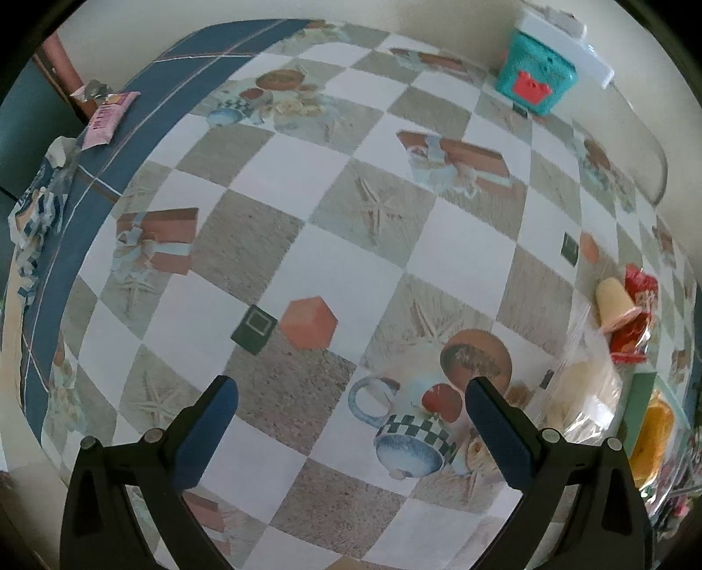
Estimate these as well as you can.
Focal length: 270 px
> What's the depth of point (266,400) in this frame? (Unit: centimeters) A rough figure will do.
14 cm
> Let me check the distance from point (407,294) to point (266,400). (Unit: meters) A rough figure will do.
0.10 m
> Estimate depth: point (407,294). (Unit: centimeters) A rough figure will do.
15 cm
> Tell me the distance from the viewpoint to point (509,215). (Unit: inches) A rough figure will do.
7 in
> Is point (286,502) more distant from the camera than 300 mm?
no
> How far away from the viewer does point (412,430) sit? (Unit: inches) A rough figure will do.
5 in
